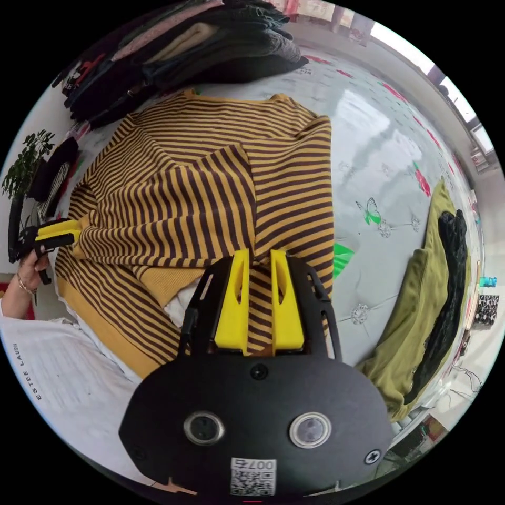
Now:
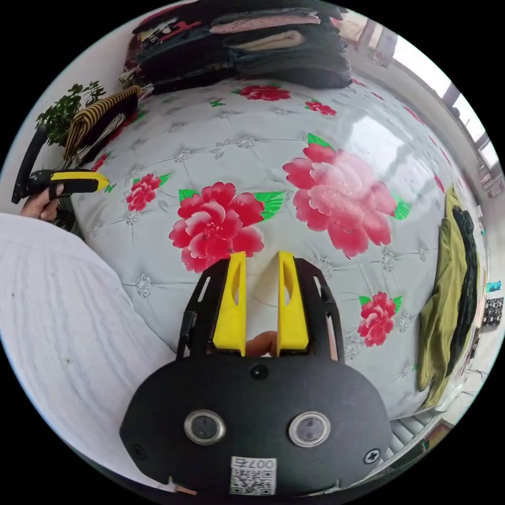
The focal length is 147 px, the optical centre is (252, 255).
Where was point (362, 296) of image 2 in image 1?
hidden
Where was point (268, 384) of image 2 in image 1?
on the gripper
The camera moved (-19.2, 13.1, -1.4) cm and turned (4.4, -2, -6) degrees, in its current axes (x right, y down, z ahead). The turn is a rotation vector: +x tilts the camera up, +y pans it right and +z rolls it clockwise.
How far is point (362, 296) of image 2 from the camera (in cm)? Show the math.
In image 1: hidden, so can't triangulate
Estimated depth ≈ 17.5 cm
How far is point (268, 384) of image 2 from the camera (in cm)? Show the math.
In image 1: it moves with the camera, so can't triangulate
Estimated depth ≈ 4.0 cm
